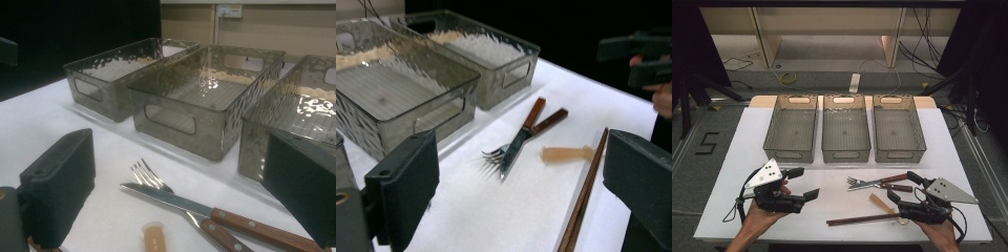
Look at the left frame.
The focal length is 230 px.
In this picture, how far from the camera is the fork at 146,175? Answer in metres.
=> 0.283m
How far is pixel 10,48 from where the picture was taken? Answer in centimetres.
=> 23.7cm
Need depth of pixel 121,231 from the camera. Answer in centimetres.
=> 22.1cm
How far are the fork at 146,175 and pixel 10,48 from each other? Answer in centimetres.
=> 20.9cm
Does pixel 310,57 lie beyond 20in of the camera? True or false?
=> false
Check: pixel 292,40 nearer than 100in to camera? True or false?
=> true
